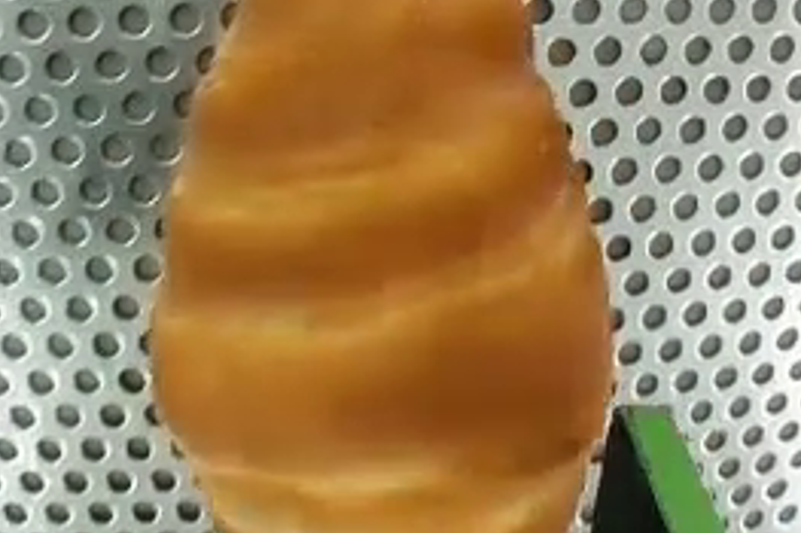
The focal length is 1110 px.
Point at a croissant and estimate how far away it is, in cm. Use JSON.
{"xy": [385, 309], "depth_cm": 13.9}
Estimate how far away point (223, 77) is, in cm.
15.6
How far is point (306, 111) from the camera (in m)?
0.146
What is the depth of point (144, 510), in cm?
19.8
